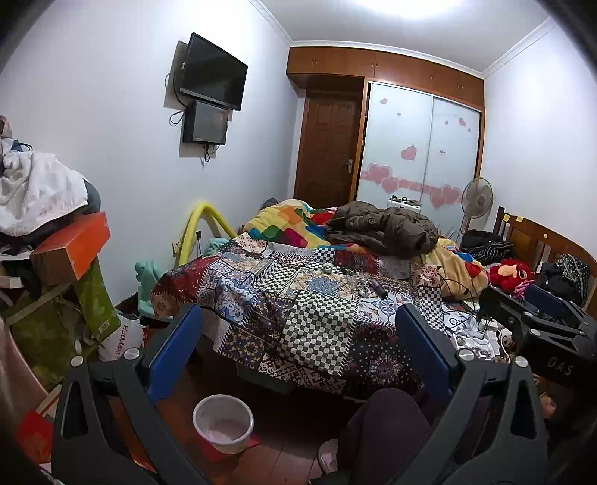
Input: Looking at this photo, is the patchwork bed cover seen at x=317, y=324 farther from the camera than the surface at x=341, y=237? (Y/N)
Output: N
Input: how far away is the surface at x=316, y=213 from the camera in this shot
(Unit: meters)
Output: 1.516
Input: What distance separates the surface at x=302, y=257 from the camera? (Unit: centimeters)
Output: 109.3
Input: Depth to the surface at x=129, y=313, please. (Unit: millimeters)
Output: 1028
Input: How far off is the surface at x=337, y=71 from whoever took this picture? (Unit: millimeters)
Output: 2179
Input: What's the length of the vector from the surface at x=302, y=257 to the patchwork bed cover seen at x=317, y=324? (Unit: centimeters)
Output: 48.6
